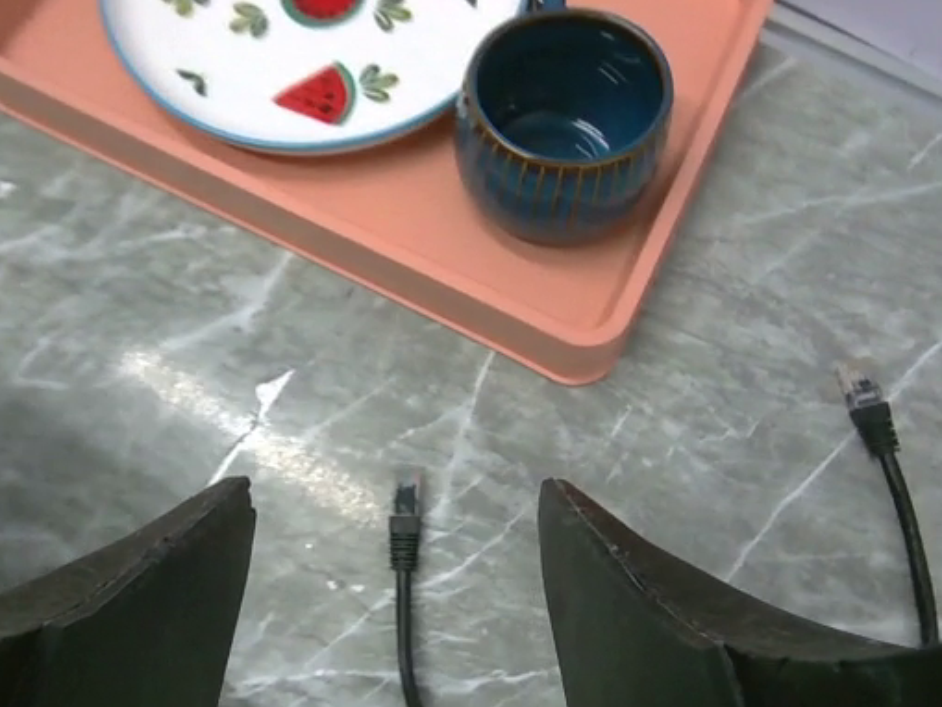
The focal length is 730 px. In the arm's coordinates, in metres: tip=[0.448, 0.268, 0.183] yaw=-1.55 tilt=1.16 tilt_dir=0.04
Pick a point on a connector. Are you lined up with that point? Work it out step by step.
Connector: pixel (406, 526)
Going straight down, the gripper lands at: (424, 560)
Offset right in the image ≈ -0.008 m
Offset up in the image ≈ 0.013 m
Image right, in the arm's axes = (cos(yaw), sin(yaw)) = (cos(-1.55), sin(-1.55)) = (0.021, -1.000)
Image up, in the arm's axes = (-sin(yaw), cos(yaw)) = (1.000, 0.021)
Move = offset right × image right + offset up × image up = -0.008 × (0.021, -1.000) + 0.013 × (1.000, 0.021) = (0.013, 0.008) m
Goal = tip + move = (0.448, 0.268) + (0.013, 0.008) = (0.461, 0.276) m
Distance to move = √(0.013² + 0.008²) = 0.015 m
Lined up (within 0.02 m)? 0.015 < 0.02, so yes
